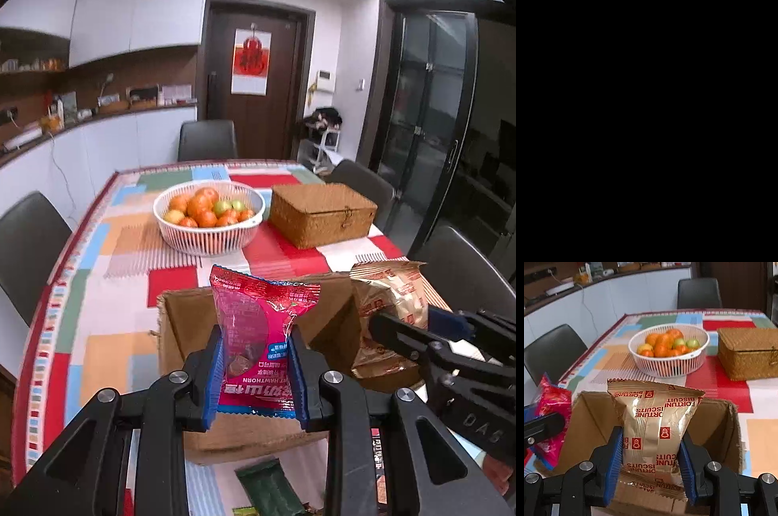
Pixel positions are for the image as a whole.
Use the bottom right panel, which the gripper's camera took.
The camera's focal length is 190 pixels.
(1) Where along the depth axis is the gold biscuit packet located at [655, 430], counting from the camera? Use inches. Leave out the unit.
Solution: 3.9
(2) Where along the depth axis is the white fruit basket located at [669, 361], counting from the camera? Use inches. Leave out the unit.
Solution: 18.6
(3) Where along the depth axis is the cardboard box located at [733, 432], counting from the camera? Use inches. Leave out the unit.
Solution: 7.8
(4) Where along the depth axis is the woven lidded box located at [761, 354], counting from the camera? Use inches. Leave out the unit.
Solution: 15.9
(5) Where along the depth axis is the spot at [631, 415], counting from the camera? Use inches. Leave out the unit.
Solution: 4.2
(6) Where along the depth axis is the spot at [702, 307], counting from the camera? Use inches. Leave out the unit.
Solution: 55.5
